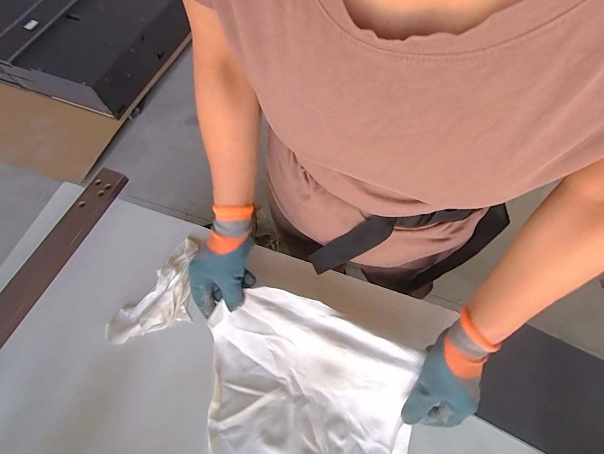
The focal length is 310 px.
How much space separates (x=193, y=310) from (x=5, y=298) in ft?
0.983

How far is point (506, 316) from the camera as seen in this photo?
0.331 m

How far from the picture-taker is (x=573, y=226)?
28.9 cm

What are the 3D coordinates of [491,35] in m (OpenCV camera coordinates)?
(0.090, -0.091, 0.149)

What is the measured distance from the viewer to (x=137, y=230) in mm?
586

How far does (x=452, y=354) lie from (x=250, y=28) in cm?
37.6

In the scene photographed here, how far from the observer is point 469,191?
222mm

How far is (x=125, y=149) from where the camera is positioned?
1592mm

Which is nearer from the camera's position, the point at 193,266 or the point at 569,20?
the point at 569,20

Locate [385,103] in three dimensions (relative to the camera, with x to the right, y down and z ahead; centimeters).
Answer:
(5.3, -7.8, 19.8)

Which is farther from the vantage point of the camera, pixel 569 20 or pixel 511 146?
pixel 511 146

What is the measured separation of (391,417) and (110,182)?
0.608 meters

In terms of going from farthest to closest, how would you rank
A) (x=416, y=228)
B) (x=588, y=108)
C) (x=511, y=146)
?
1. (x=416, y=228)
2. (x=511, y=146)
3. (x=588, y=108)

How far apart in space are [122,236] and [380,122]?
539 mm

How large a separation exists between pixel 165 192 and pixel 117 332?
3.925ft

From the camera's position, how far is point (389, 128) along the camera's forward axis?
0.209 metres

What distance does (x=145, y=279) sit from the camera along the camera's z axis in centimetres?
57.6

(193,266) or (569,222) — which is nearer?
(569,222)

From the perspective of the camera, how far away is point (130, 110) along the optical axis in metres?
1.682

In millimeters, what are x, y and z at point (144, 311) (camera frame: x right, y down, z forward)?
(-250, 134, 494)

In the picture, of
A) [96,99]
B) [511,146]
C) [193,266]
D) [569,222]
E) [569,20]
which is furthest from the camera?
[96,99]

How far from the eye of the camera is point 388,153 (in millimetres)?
223

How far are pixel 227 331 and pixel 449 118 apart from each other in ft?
1.304
